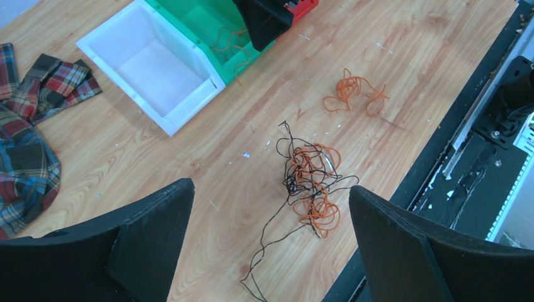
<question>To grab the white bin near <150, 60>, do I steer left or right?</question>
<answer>left</answer>
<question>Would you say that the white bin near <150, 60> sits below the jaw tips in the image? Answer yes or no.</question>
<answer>No</answer>
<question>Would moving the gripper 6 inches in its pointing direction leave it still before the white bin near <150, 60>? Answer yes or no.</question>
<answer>Yes</answer>
